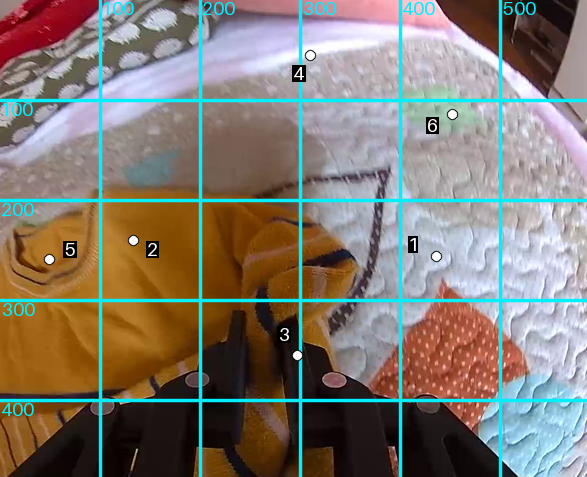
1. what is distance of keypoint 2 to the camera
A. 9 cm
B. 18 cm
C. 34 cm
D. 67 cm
B.
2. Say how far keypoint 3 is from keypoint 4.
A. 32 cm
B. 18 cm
A.
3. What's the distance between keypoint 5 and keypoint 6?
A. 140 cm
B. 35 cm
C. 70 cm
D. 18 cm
B.
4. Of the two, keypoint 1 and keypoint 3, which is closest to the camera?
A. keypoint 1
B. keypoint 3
B.
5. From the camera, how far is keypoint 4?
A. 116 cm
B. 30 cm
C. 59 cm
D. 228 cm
B.
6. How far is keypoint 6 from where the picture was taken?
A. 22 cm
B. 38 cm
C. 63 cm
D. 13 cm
A.
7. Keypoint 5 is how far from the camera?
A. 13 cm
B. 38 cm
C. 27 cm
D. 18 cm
D.
